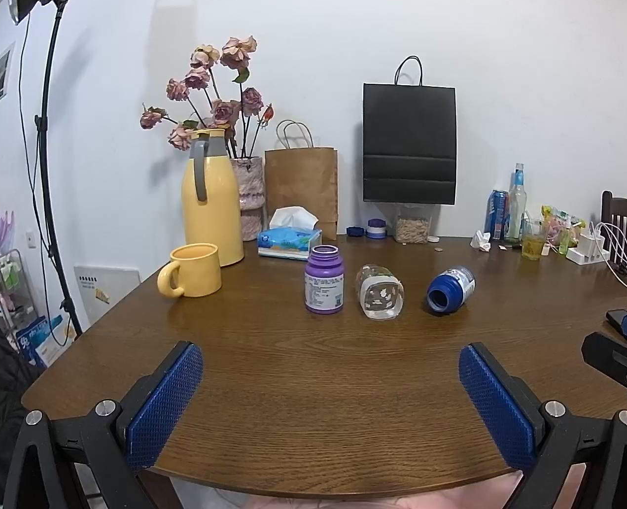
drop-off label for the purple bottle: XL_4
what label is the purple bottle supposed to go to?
the purple bottle should go to XL_4.

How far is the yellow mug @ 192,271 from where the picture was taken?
approx. 20.0 in

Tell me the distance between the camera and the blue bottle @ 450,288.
approx. 17.2 in

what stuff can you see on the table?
mug, jug, flowers, bottles, tissues, paper bags

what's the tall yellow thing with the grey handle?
a pitcher or thermal jug

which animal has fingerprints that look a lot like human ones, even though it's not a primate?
the koala

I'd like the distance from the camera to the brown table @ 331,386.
approx. 12.6 in

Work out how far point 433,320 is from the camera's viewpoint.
approx. 17.4 in

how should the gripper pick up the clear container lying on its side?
grip it gently around the middle so it doesn't roll away or get squashed.

